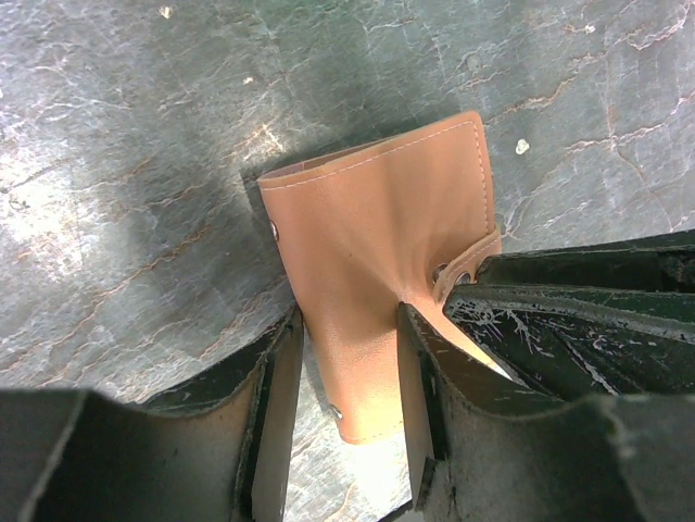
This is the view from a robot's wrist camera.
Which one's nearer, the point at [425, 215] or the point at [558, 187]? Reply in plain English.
Weighing the point at [425, 215] against the point at [558, 187] for camera distance, the nearer is the point at [425, 215].
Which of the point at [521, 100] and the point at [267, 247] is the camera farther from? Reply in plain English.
Between the point at [521, 100] and the point at [267, 247], the one lying at greater depth is the point at [521, 100].
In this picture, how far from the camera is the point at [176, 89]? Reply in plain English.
The point at [176, 89] appears at a camera distance of 11.7 cm.
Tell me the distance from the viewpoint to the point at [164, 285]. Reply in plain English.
The point at [164, 285] is at a depth of 13.1 cm.
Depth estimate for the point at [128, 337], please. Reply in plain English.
Relative to the camera, the point at [128, 337] sits at a depth of 13.0 cm.
